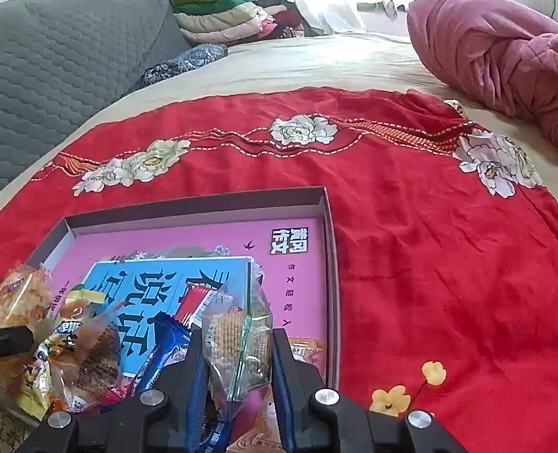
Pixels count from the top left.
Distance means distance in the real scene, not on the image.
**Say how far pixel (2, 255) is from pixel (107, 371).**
Straight line: 0.303 m.

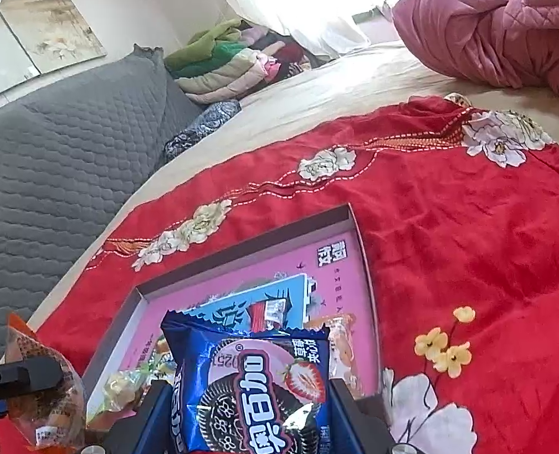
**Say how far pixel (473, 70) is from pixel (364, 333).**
Straight line: 0.616 m.

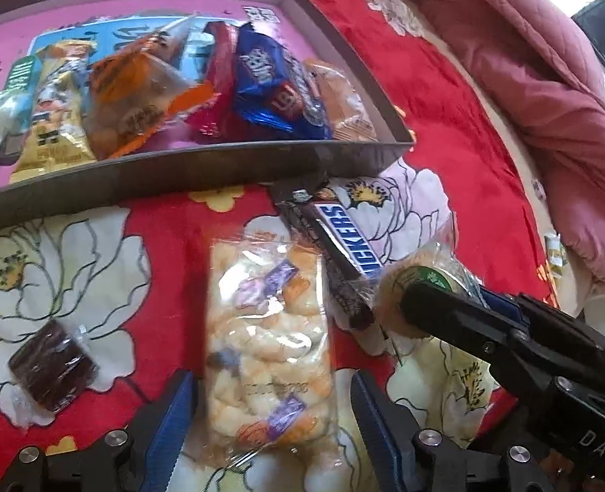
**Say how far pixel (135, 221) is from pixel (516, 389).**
Straight line: 0.163 m.

